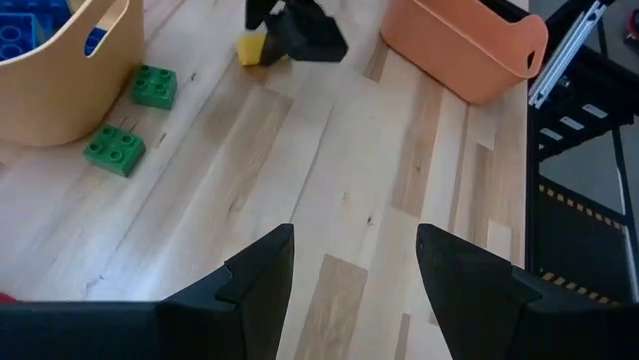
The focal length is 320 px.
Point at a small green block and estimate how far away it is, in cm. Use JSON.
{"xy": [156, 83], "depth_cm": 29.4}
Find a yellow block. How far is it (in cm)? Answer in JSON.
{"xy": [250, 43], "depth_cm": 34.6}
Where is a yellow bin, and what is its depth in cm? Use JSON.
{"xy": [61, 85], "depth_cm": 21.2}
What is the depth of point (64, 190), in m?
0.258
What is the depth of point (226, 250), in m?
0.280
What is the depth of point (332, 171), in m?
0.341
